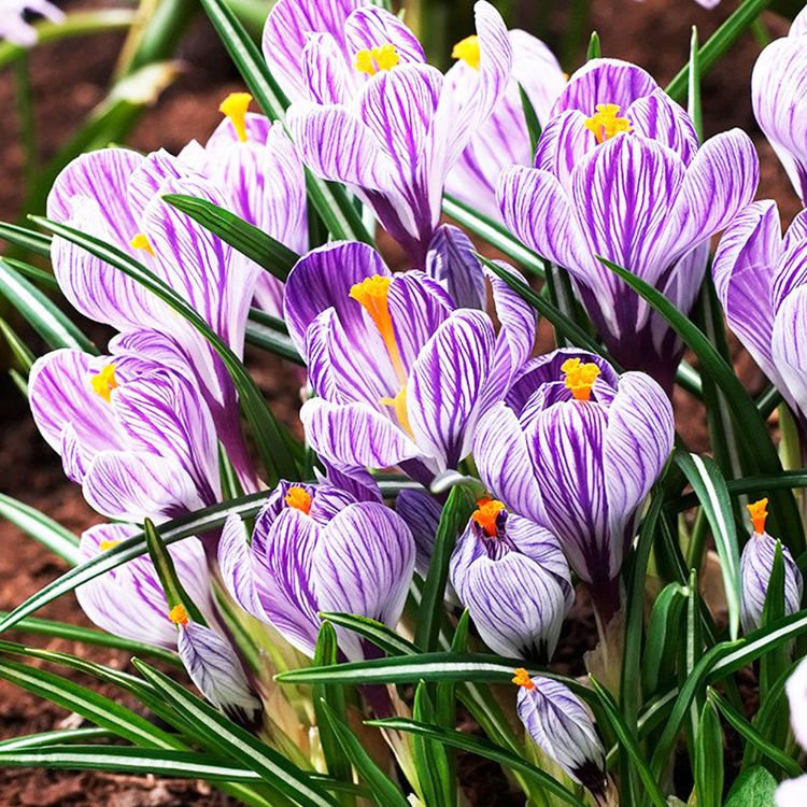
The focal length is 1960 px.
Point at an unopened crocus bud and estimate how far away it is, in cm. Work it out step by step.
Location: (511, 582)
Edges: (481, 500), (541, 660)
Apparent size = sqrt((541 - 481)^2 + (660 - 500)^2) = 171 px
Actual size ≈ 3.4 cm
Depth = focal length * actual size / apparent size = 1960 * 3.4 / 171 = 39.0 cm
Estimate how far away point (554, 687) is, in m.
0.392
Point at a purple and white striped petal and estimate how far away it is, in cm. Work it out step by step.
Location: (450, 385)
Edges: (434, 455), (468, 311)
Apparent size = sqrt((468 - 434)^2 + (455 - 311)^2) = 148 px
Actual size ≈ 2.9 cm
Depth = focal length * actual size / apparent size = 1960 * 2.9 / 148 = 38.4 cm
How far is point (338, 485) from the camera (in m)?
0.406
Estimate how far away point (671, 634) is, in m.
0.416
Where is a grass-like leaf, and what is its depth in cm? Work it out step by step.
Location: (234, 365)
Edges: (40, 216), (296, 477)
Apparent size = sqrt((296 - 40)^2 + (477 - 216)^2) = 366 px
Actual size ≈ 7.9 cm
Depth = focal length * actual size / apparent size = 1960 * 7.9 / 366 = 42.3 cm
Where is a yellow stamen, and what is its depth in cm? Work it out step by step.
Location: (380, 315)
Edges: (367, 278), (405, 384)
Apparent size = sqrt((405 - 367)^2 + (384 - 278)^2) = 113 px
Actual size ≈ 2.3 cm
Depth = focal length * actual size / apparent size = 1960 * 2.3 / 113 = 39.9 cm
